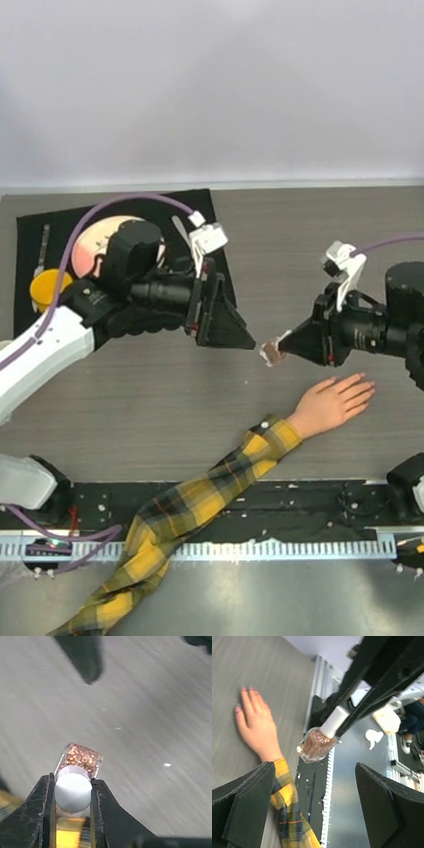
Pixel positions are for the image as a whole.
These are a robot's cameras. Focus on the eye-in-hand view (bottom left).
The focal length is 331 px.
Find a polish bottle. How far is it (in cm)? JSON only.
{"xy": [80, 759], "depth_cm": 15.8}
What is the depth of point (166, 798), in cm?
39.0
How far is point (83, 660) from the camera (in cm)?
18.7
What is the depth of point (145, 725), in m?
0.423
